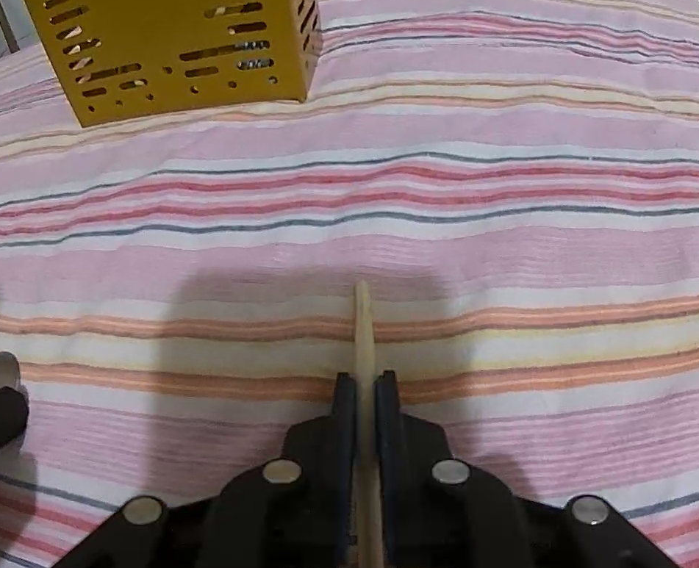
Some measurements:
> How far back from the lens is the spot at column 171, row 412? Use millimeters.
129 mm.
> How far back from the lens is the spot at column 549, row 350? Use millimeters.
125 mm.
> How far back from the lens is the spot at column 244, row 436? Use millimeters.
122 mm.
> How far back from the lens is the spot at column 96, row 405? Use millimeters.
132 mm.
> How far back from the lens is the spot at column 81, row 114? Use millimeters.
230 mm.
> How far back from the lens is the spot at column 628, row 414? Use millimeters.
109 mm.
